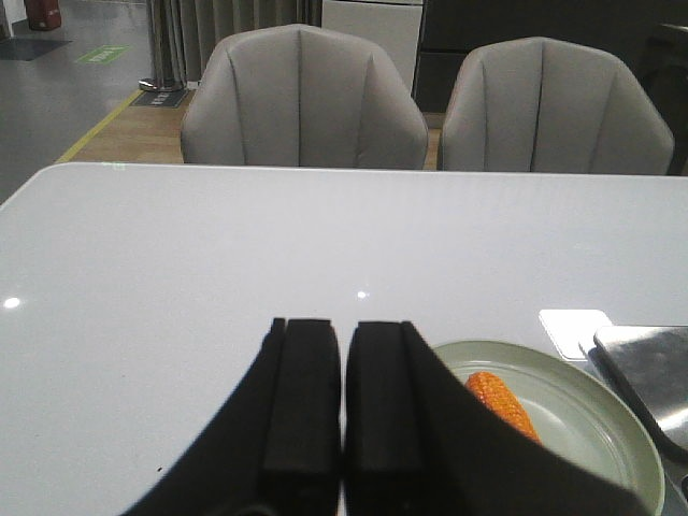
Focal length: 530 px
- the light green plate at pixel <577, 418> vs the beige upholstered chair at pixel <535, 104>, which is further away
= beige upholstered chair
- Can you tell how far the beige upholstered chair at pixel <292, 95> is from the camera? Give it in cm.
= 111.2
